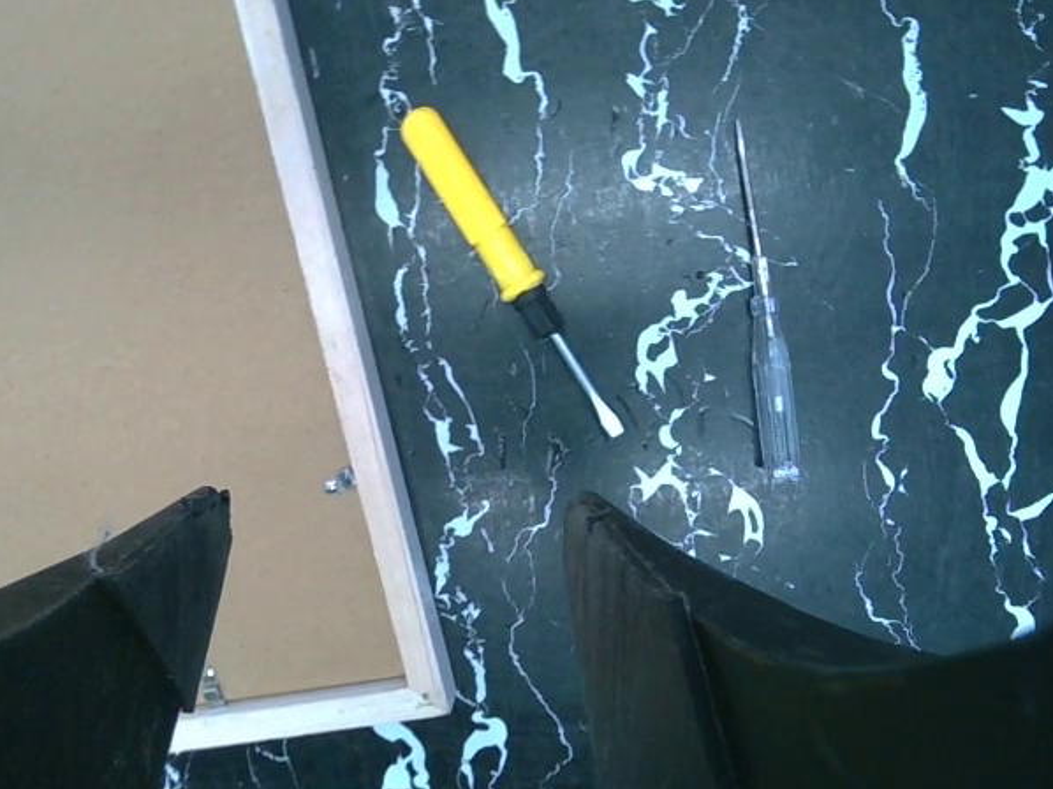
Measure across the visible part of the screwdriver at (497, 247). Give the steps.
Real span: about 14.8 cm
Endpoints: (412, 110), (615, 436)
Span in pixels = sqrt((615 - 412)^2 + (436 - 110)^2) = 384 px
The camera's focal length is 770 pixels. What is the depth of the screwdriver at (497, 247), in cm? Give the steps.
Depth = focal length * real span / span in pixels = 770 * 14.8 / 384 = 29.7 cm
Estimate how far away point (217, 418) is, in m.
0.327
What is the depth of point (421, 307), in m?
0.316
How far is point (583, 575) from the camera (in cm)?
13.2
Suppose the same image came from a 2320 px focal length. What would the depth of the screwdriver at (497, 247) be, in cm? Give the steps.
Depth = focal length * real span / span in pixels = 2320 * 14.8 / 384 = 89.4 cm
